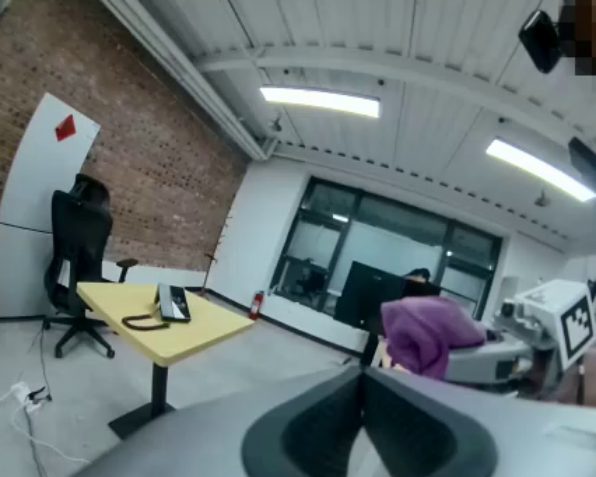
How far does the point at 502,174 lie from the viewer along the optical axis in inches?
66.41

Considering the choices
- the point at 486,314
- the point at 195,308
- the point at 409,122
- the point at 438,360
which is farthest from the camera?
the point at 486,314

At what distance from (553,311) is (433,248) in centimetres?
331.3

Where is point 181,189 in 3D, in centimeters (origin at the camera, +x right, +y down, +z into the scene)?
(-151.9, -64.4, 274.3)

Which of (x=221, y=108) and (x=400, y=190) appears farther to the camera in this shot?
(x=400, y=190)

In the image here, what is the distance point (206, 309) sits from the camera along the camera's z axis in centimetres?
100.4

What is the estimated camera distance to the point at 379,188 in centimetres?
306.1

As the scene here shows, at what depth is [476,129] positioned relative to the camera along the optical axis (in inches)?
56.67

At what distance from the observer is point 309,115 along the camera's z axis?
253.3 cm

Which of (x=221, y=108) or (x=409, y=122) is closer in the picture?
(x=409, y=122)

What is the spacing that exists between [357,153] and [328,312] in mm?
2420

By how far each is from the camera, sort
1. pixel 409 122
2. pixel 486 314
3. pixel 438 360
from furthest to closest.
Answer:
1. pixel 486 314
2. pixel 409 122
3. pixel 438 360

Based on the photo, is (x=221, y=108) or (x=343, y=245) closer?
(x=221, y=108)

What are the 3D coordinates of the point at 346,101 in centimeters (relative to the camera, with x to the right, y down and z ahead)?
(34.2, -115.4, 161.8)

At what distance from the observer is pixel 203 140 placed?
279.2 cm

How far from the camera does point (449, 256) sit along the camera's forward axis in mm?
2713

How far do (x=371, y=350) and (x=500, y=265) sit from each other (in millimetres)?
2466

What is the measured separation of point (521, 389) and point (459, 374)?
0.305 ft

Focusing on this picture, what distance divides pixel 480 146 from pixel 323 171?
7.393ft

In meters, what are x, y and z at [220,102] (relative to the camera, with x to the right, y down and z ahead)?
(-0.947, -1.552, 2.330)

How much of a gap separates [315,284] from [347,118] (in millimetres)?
2347

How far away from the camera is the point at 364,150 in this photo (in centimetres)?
273.9

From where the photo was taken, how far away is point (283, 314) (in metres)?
3.15
